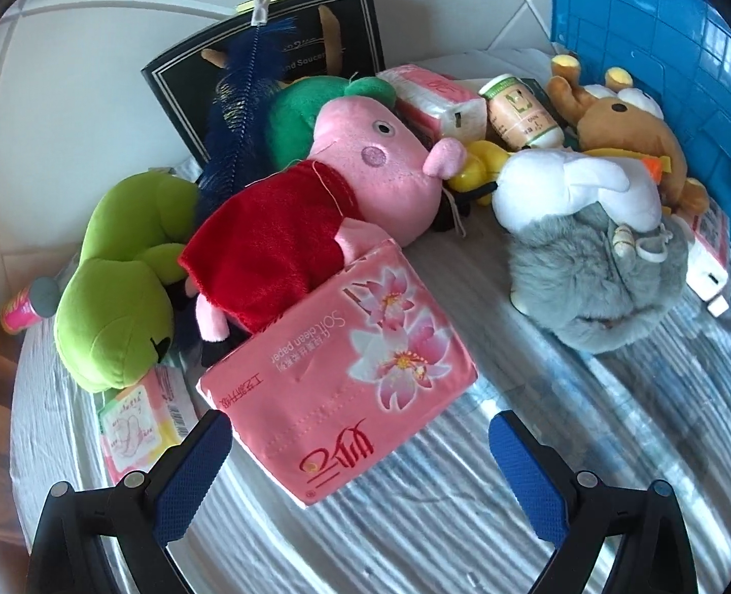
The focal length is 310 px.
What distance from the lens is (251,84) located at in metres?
0.22

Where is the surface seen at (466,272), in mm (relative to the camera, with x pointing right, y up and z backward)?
(75, 19, -224)

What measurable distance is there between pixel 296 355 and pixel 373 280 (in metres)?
0.05

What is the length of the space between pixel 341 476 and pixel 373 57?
1.493ft

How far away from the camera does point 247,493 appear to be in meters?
0.17

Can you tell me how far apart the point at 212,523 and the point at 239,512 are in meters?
0.03

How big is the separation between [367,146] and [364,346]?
0.13 metres

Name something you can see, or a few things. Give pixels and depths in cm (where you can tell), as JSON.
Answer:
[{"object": "green plush", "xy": [118, 289], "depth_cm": 16.7}, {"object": "brown bear", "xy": [626, 127]}, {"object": "red dress", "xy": [316, 203], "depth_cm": 16.9}, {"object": "pink tissue pack", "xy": [339, 375], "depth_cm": 13.4}]

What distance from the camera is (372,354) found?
0.449ft

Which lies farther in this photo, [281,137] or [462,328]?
[281,137]

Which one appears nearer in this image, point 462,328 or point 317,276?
point 317,276

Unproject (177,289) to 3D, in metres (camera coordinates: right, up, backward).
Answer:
(-0.148, 0.008, -0.216)

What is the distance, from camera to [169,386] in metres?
0.19

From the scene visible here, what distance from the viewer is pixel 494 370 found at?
0.19 metres

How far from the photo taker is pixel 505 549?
5.14 inches

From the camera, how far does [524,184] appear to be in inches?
6.68

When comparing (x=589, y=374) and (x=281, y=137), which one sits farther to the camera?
(x=281, y=137)

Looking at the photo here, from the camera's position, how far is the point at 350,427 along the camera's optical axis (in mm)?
135
